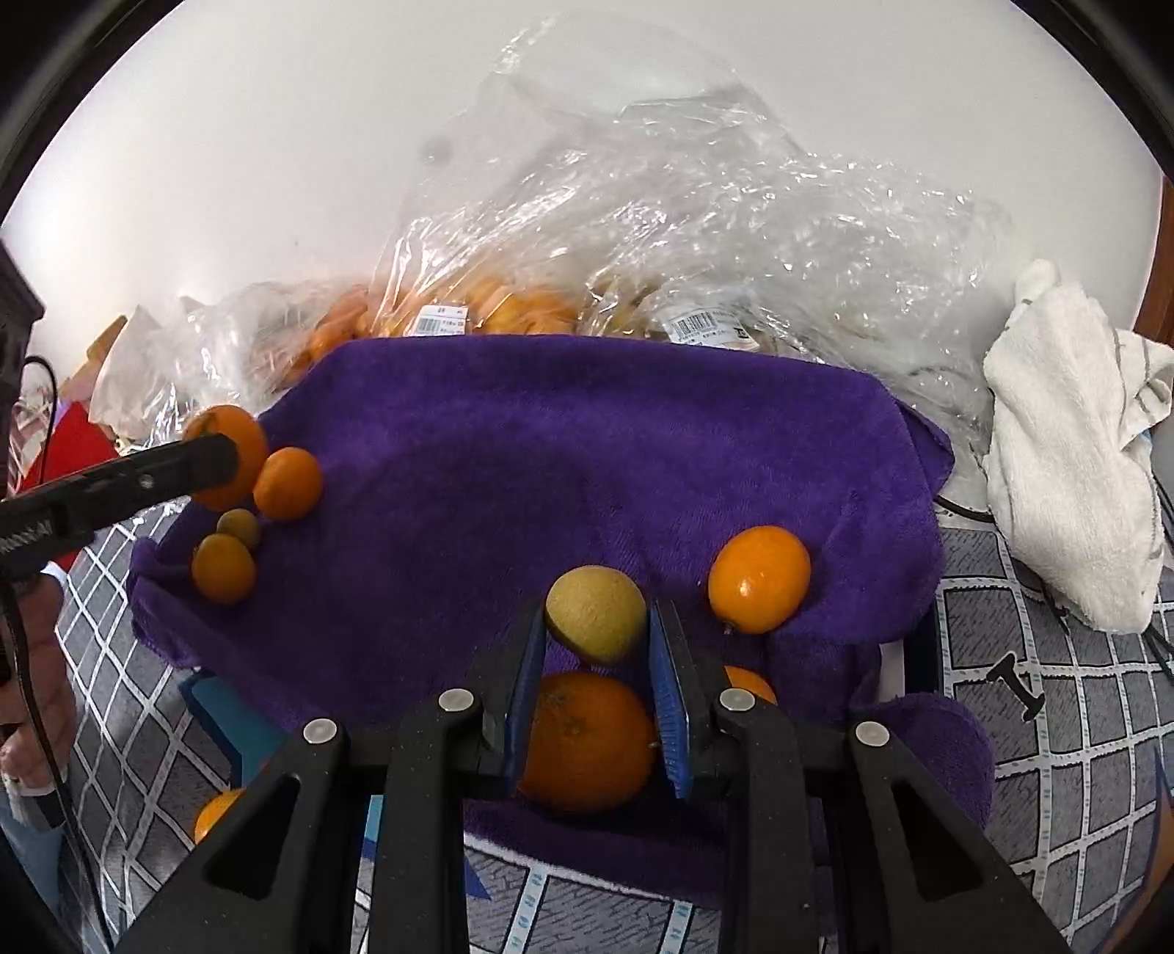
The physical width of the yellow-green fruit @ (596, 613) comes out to 27 mm.
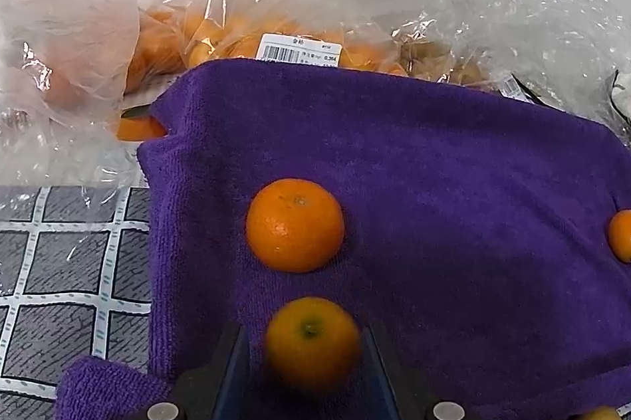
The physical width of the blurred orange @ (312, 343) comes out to 30 mm.
